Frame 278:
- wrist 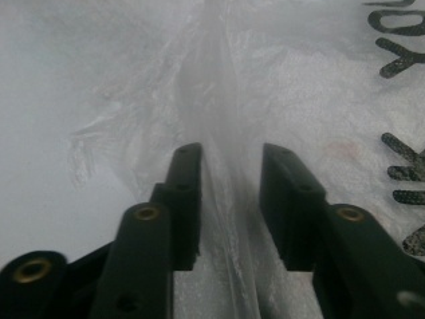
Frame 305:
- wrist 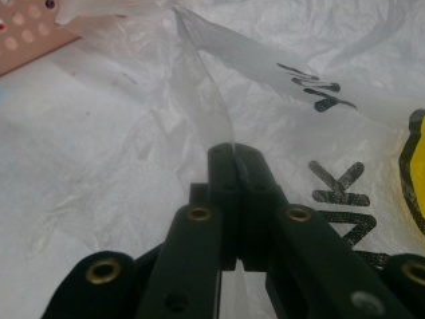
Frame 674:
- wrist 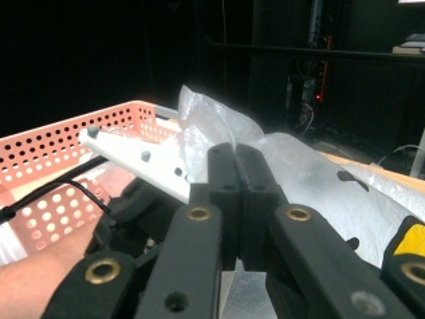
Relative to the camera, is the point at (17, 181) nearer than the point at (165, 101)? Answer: yes
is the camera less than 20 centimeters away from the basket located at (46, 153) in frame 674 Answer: no
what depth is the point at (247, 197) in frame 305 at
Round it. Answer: roughly 8 centimeters
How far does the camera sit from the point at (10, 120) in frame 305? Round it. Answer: roughly 21 centimeters
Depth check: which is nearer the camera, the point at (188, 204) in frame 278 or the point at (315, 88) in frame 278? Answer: the point at (188, 204) in frame 278
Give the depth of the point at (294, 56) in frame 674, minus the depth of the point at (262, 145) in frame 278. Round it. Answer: 104 centimeters
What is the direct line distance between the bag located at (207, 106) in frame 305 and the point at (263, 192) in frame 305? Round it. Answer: roughly 13 centimeters
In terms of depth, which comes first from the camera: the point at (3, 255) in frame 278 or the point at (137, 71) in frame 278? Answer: the point at (3, 255) in frame 278
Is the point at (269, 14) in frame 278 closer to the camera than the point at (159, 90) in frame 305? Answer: yes
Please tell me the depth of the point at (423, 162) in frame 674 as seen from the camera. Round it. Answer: roughly 143 centimeters
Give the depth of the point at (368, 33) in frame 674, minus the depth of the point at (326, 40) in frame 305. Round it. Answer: 145 centimeters
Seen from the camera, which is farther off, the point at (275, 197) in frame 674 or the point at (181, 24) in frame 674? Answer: the point at (181, 24) in frame 674
